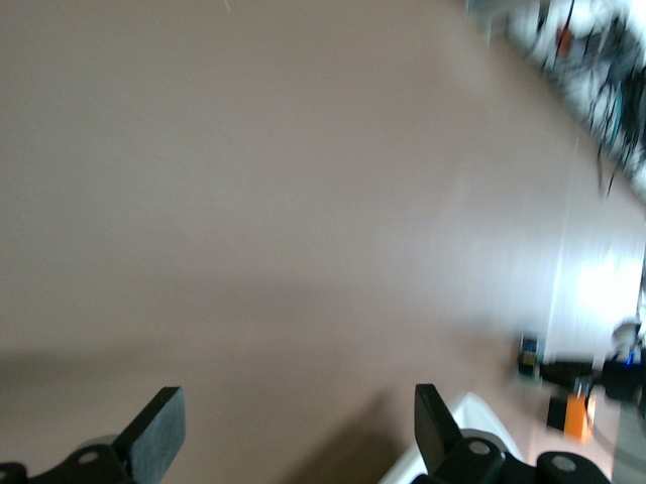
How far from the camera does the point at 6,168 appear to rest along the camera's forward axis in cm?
21.1

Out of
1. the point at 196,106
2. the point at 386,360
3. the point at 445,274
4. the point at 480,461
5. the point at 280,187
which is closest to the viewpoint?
the point at 480,461

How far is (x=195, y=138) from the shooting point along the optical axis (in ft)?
0.913

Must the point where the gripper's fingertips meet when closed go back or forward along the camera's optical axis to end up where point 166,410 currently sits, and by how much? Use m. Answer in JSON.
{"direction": "back", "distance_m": 0.031}

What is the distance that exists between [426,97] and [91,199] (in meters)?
0.364

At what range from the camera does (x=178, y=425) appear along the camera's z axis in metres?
0.144

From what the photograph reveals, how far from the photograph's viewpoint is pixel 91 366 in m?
0.246

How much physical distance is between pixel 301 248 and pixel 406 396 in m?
0.250

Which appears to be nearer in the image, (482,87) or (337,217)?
(337,217)

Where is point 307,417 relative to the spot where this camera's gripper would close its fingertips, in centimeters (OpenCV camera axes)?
(-0.8, 10.1, 20.6)

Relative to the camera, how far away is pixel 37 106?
218 mm

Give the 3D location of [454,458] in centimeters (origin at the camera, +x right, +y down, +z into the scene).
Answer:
(3.3, 5.5, 10.1)

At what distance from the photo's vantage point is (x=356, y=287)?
0.401 m

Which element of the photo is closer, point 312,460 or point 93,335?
point 93,335

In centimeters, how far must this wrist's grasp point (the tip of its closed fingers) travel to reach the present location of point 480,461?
8.3

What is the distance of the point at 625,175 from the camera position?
1.037 meters

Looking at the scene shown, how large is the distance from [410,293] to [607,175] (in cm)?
81.0

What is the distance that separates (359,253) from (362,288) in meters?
0.038

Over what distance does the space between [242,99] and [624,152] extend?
0.976 metres

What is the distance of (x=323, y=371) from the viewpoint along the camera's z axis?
379mm

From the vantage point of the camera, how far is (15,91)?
21.1 cm

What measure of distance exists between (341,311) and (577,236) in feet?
2.339

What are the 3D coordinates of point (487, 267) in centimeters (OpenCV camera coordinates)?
(24.0, 3.2, 58.1)

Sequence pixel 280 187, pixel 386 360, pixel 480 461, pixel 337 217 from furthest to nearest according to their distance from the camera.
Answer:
pixel 386 360 > pixel 337 217 > pixel 280 187 > pixel 480 461

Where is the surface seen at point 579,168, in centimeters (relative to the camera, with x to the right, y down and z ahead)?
(54.0, -16.5, 82.5)

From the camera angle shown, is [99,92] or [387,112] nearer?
[99,92]

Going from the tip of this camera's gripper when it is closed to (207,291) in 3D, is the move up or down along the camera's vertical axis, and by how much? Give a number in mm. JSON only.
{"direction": "up", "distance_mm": 28}
